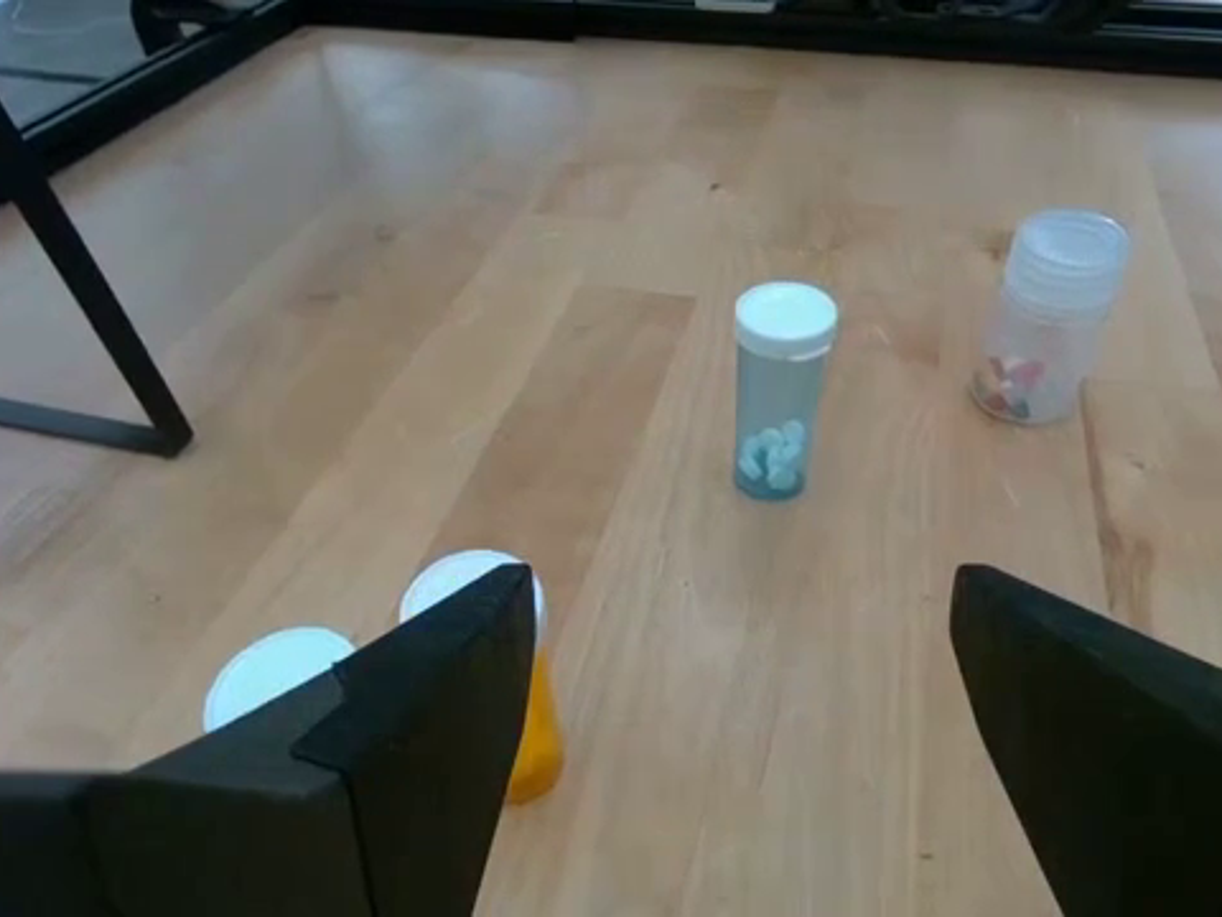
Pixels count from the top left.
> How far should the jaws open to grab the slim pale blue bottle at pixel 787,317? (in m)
0.022 meters
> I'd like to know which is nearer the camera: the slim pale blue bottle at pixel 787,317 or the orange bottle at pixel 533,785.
The orange bottle
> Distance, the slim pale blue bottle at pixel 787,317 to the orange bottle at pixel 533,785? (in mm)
128 millimeters
